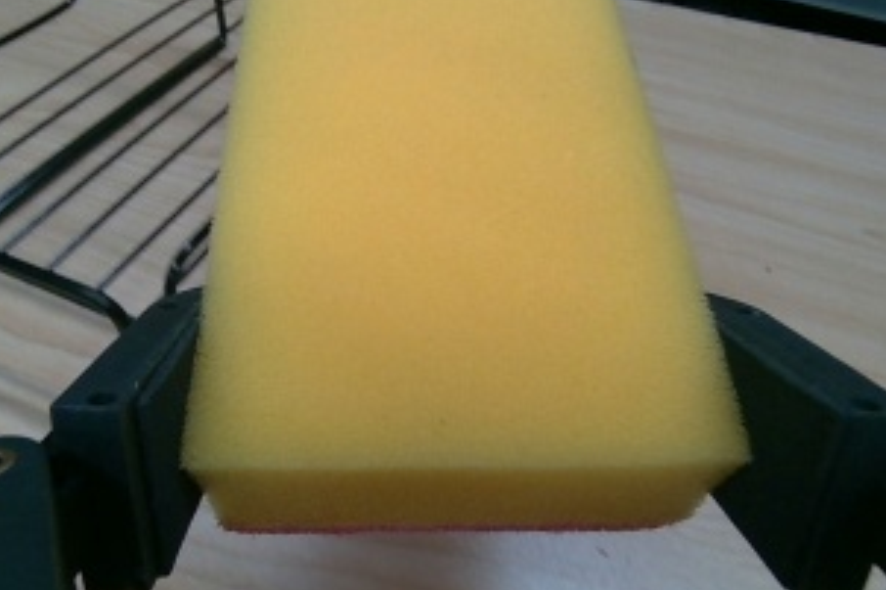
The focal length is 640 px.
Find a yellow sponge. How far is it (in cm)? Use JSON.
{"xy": [459, 371], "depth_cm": 7.3}
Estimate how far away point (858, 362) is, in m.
0.205
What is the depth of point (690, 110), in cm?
30.1
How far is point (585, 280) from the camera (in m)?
0.079
